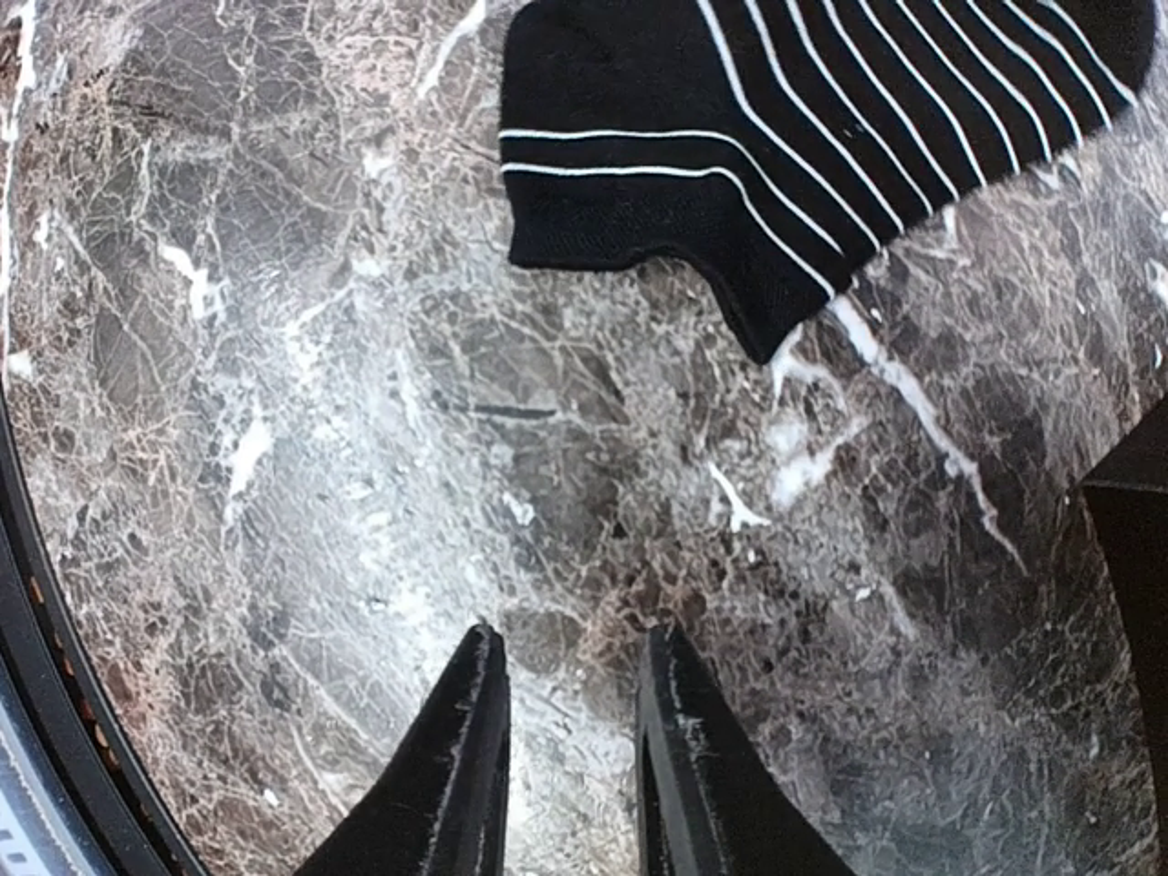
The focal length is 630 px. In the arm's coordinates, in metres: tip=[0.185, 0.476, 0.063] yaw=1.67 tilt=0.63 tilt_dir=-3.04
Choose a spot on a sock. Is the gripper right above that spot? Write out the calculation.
Sock: pixel (760, 141)
Spot straight below the gripper: (576, 586)
Gap right in the image ≈ 0.042 m
Gap up in the image ≈ 0.098 m
Image right, in the arm's axes = (cos(yaw), sin(yaw)) = (cos(1.67), sin(1.67)) = (-0.099, 0.995)
Image up, in the arm's axes = (-sin(yaw), cos(yaw)) = (-0.995, -0.099)
Move = gap right × image right + gap up × image up = 0.042 × (-0.099, 0.995) + 0.098 × (-0.995, -0.099) = (-0.102, 0.032) m
New position = tip + move = (0.185, 0.476) + (-0.102, 0.032) = (0.083, 0.508) m
Length of the move = √((-0.102)² + 0.032²) = 0.107 m
Lined up (within 0.02 m)? 0.107 ≥ 0.02, so no
